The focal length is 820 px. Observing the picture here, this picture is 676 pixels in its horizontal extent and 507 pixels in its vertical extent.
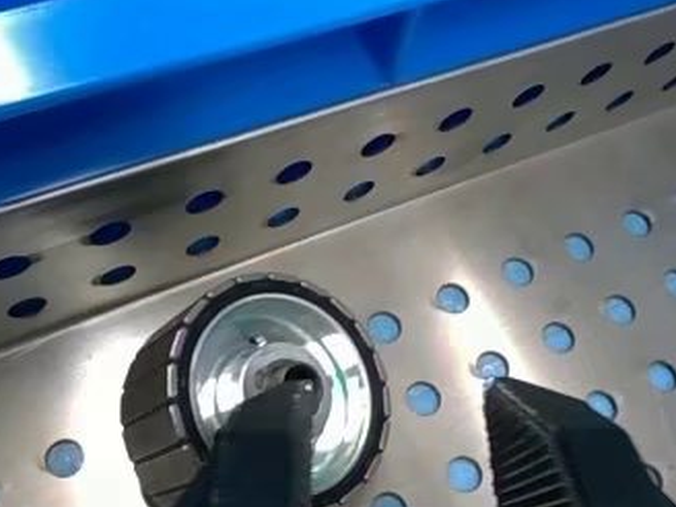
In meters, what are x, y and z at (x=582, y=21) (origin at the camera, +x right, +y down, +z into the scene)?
(0.046, -0.044, 0.159)

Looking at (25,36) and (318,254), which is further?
(318,254)

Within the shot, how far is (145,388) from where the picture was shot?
14.4cm

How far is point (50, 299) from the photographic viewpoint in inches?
5.80

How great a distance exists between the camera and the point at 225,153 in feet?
0.434

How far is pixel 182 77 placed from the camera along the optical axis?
0.114 meters

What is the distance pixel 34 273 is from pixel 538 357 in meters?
0.106

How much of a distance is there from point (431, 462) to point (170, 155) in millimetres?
81

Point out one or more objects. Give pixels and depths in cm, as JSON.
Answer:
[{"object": "roller", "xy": [252, 407], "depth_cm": 8.8}]

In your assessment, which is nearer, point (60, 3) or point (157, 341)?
point (60, 3)

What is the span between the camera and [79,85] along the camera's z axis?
0.102 m

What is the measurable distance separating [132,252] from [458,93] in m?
0.067

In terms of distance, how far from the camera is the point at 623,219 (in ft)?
0.652

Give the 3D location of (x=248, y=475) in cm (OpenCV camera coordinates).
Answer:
(-0.8, 2.1, 7.5)

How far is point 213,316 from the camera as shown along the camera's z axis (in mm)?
142

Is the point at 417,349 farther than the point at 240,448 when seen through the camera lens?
Yes

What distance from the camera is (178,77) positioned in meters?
0.113
